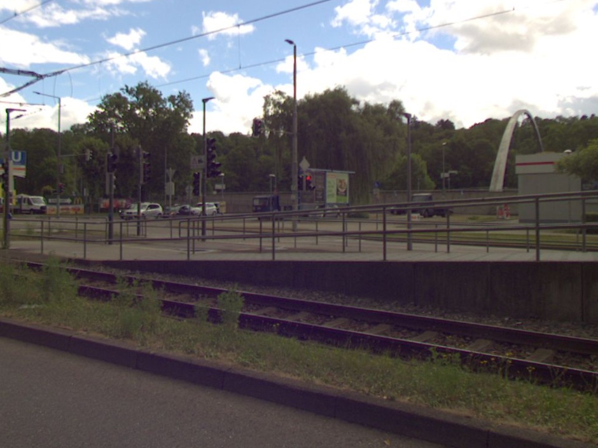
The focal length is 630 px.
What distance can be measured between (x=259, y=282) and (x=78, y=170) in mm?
62348

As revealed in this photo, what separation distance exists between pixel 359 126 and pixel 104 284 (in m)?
56.6

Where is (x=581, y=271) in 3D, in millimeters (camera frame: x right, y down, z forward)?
(3642, 586, 8647)

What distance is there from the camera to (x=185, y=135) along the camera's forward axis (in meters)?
78.4

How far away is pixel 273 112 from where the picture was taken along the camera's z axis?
70.4 meters

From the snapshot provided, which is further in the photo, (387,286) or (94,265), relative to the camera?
(94,265)

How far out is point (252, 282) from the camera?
1213 centimetres

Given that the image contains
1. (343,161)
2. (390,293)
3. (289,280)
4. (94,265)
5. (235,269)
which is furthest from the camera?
(343,161)

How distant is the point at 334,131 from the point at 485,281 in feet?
192

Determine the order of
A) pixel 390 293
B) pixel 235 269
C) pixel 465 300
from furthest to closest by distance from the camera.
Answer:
pixel 235 269, pixel 390 293, pixel 465 300

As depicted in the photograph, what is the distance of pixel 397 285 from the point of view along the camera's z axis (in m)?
10.3

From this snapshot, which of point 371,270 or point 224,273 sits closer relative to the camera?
point 371,270

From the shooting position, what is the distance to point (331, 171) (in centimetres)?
6610

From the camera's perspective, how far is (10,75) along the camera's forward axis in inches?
1075

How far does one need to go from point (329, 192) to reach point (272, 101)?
20118mm

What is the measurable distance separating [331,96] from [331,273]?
2348 inches

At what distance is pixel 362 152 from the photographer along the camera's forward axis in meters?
65.2

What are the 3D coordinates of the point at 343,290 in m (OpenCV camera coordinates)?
(0.72, 1.09, 10.92)

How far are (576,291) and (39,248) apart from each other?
1692 centimetres

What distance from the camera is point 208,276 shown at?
12847mm

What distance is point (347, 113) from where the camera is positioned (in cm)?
6856

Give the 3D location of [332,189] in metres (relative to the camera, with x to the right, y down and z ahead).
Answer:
(2.79, -2.97, 54.66)

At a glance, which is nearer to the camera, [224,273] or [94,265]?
[224,273]
